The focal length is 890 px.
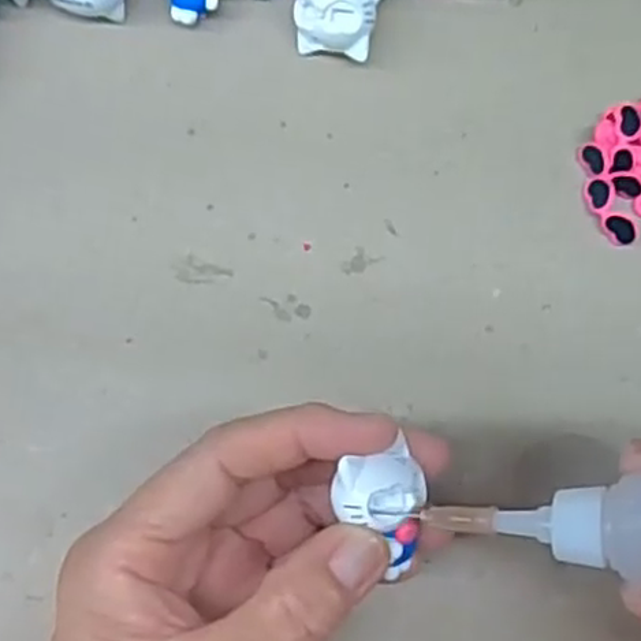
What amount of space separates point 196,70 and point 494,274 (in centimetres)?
11.8

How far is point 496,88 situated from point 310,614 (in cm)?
18.2

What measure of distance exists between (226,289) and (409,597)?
11.1 cm

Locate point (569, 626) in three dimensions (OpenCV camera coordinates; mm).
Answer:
(75, 93, 263)

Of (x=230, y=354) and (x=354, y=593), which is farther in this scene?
(x=230, y=354)

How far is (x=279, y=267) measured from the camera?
0.28 metres

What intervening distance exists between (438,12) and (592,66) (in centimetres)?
5.5

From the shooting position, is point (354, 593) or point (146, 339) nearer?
point (354, 593)

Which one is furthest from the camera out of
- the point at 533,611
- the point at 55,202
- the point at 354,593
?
the point at 55,202

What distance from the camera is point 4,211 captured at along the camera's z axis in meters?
0.29

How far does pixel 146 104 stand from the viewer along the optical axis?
0.977 ft

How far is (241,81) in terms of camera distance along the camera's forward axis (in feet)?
0.98

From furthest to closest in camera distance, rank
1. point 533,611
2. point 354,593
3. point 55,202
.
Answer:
point 55,202 → point 533,611 → point 354,593

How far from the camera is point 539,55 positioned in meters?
0.30

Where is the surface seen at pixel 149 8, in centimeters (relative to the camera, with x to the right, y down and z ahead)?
(-5.6, -10.3, 30.4)

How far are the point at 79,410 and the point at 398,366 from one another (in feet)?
0.33

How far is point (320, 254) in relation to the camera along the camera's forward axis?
11.25 inches

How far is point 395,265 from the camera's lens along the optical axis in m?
0.28

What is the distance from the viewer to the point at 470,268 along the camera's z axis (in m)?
0.28

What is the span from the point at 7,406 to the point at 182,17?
13.7cm

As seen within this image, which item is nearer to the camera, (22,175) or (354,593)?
(354,593)

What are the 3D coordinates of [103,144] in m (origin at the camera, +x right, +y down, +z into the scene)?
(-0.070, -0.057, 0.296)

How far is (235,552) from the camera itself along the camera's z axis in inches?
9.56
